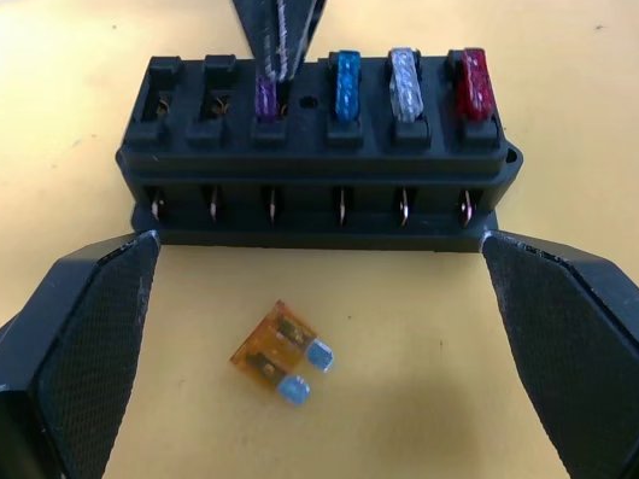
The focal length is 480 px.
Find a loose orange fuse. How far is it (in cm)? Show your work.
Pixel: (283, 358)
Opposite edges: (262, 385), (310, 327)
Apparent size = sqrt((310 - 262)**2 + (385 - 327)**2) = 75 px
Actual size ~ 1.8 cm
Depth = focal length * actual size / apparent size = 480 * 1.8 / 75 = 11.5 cm
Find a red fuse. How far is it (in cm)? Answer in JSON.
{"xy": [474, 83], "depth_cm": 10.7}
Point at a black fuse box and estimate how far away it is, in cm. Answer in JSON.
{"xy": [317, 151], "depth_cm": 10.8}
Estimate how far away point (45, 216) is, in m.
0.141
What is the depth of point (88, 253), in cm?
7.9
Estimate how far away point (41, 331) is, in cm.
6.2
